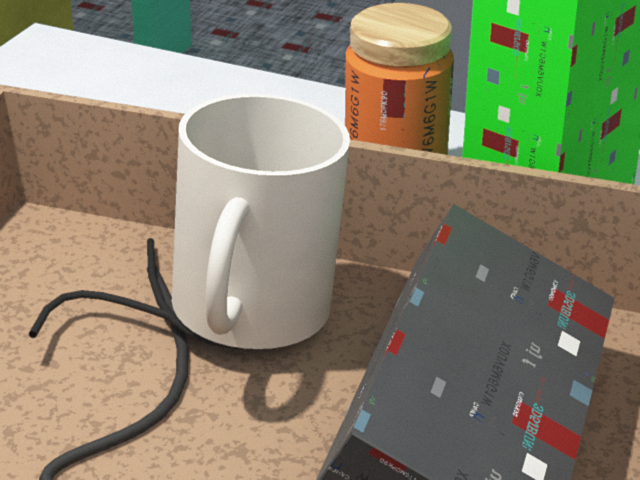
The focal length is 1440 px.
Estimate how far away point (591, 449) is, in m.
0.663
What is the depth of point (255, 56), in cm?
306.6
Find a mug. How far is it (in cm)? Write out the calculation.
Pixel: (257, 219)
Edge pixels: (240, 347), (268, 95)
Span in the image = sqrt((268 - 240)^2 + (347 - 95)^2) = 254 px
Real span: about 12.6 cm
Distance = focal length * real span / span in the image = 1440 * 12.6 / 254 = 71.4 cm
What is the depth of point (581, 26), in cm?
70.2
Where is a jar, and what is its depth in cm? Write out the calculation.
Pixel: (400, 77)
Edge pixels: (346, 73), (452, 80)
Span in the image = sqrt((452 - 346)^2 + (80 - 73)^2) = 106 px
Real span: about 5.9 cm
Distance = focal length * real span / span in the image = 1440 * 5.9 / 106 = 80.2 cm
